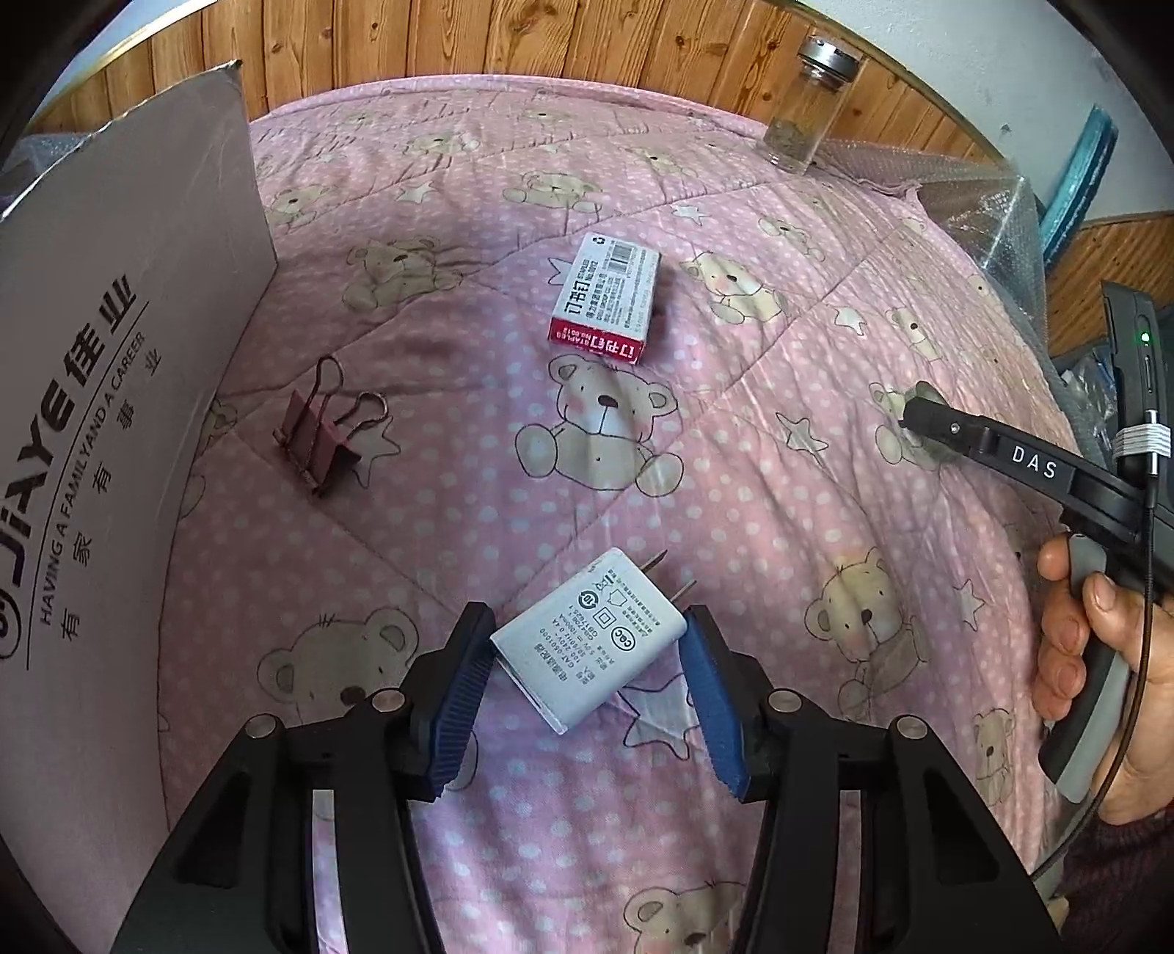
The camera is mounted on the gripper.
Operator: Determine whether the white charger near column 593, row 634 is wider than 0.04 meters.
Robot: no
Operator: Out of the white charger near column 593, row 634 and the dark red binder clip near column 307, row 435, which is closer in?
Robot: the white charger
